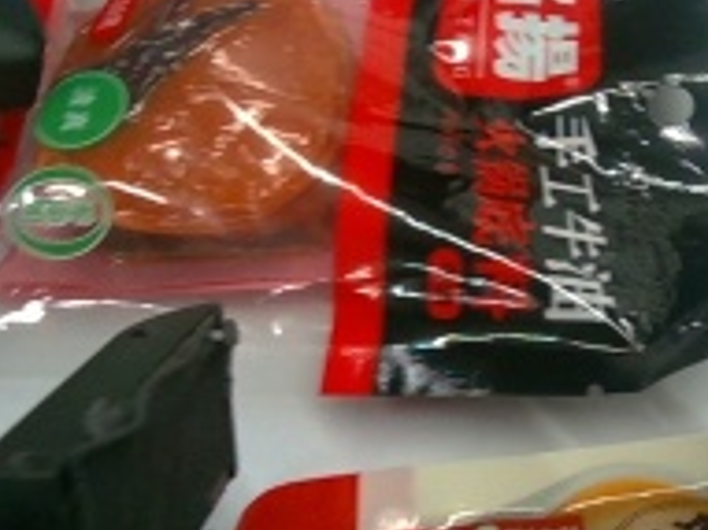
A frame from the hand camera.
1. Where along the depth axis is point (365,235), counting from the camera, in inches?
~5.4 inches
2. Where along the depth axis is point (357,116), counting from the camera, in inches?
~5.8 inches
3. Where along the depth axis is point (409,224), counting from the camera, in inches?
~5.3 inches
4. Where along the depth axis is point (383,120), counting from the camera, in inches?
~5.8 inches
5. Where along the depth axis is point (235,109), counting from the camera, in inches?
~5.8 inches
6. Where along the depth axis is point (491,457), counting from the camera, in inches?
~5.2 inches
